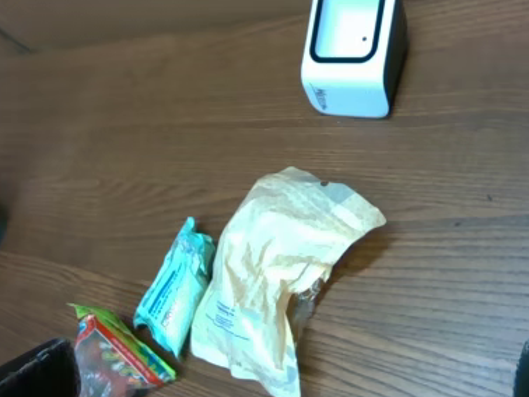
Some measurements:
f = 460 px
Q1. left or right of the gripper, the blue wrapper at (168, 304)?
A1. Left for the blue wrapper at (168, 304).

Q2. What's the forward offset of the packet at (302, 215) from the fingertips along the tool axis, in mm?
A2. Still 286 millimeters.

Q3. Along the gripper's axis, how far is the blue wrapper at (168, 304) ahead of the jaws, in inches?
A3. Around 11.5 inches forward.

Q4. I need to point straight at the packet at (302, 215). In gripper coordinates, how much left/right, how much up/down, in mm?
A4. The gripper should go 6 millimeters right and 110 millimeters down.

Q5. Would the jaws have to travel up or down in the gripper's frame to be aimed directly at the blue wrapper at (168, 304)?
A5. It's down in the gripper's frame.

